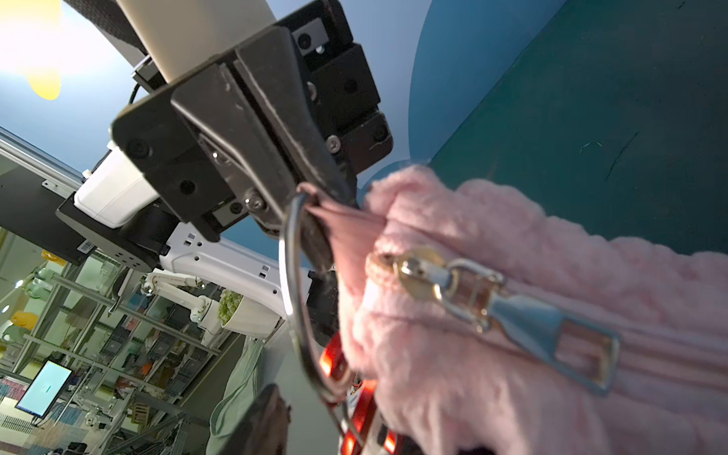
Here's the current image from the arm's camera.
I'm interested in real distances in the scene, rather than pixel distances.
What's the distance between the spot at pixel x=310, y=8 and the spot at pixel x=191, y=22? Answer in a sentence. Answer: Between the spot at pixel x=310, y=8 and the spot at pixel x=191, y=22, the distance is 5.1 cm.
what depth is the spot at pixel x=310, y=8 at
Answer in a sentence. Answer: The scene depth at the spot at pixel x=310, y=8 is 13.9 cm.
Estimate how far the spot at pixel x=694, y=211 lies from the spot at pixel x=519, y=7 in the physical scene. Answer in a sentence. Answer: The vector from the spot at pixel x=519, y=7 to the spot at pixel x=694, y=211 has a length of 49.1 cm.
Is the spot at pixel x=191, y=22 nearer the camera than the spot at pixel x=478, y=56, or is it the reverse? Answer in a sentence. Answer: Between the spot at pixel x=478, y=56 and the spot at pixel x=191, y=22, the nearer to the camera turns out to be the spot at pixel x=191, y=22.
